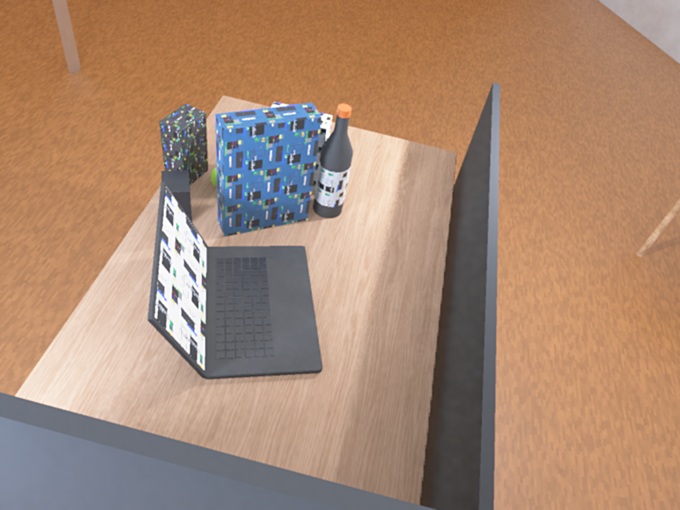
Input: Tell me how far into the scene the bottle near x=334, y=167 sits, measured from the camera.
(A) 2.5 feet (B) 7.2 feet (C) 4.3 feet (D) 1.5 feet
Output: (C)
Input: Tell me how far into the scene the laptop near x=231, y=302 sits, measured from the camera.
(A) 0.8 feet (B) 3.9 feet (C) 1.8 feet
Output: (B)
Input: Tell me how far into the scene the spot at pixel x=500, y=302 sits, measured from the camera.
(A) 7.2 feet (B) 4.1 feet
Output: (A)
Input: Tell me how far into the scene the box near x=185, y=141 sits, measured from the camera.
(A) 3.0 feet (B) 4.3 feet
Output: (B)
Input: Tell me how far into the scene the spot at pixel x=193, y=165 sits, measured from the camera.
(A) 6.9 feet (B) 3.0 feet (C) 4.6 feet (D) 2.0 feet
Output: (C)
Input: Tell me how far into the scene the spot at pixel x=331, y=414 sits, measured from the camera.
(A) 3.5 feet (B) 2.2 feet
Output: (A)
